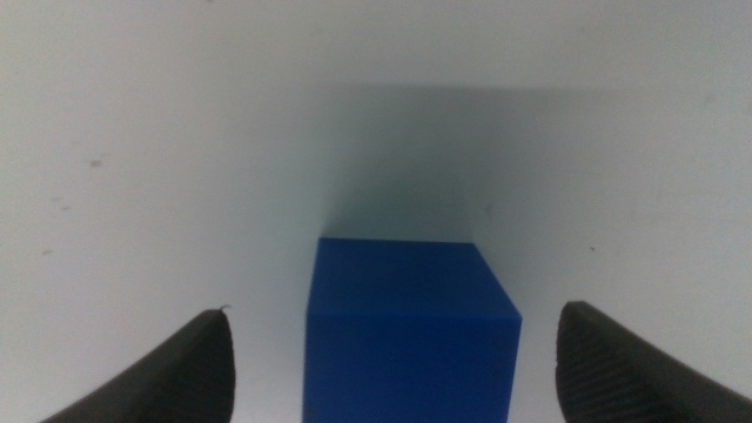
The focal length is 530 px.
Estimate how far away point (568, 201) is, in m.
0.170
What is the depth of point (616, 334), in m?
0.099
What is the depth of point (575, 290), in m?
0.180
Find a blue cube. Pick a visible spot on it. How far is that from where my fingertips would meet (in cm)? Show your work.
Where the fingertips would meet: pixel (393, 350), depth ≈ 11.9 cm
Blue cube: pixel (414, 321), depth ≈ 13.1 cm
Ahead = object depth - fingertip depth = 13.1 - 11.9 = 1.2 cm
Right of the fingertips ≈ 0.5 cm
Down from the fingertips ≈ -0.4 cm
Distance = sqrt(ahead^2 + right^2 + down^2) = sqrt(1.2^2 + 0.5^2 + (-0.4)^2) = 1.4 cm
